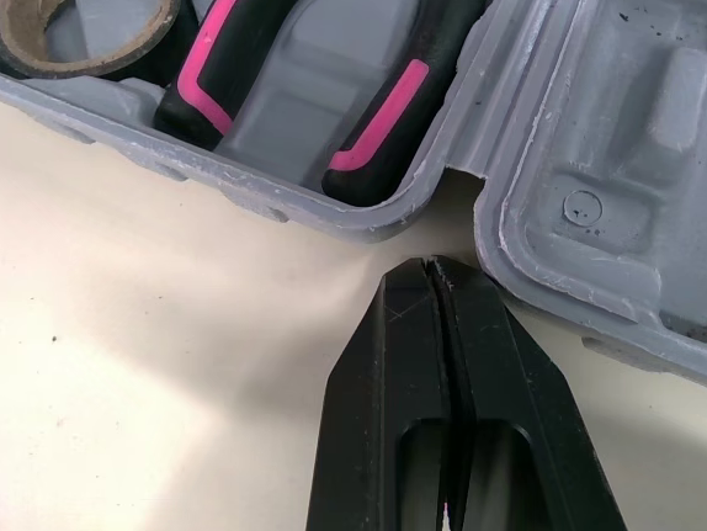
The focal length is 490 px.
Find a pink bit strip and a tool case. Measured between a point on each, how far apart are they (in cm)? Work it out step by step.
Pink bit strip: pixel (352, 159), depth ≈ 8.9 cm
Tool case: pixel (610, 110), depth ≈ 10.3 cm
Gap in the image plane ≈ 5.5 cm
Depth gap = 10.3 - 8.9 = 1.4 cm
Straight-line distance = sqrt(gap in the image plane^2 + depth gap^2) = sqrt(5.5^2 + 1.4^2) = 5.7 cm
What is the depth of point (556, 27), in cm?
9.2
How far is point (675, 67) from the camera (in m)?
0.100
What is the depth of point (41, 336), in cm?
10.1
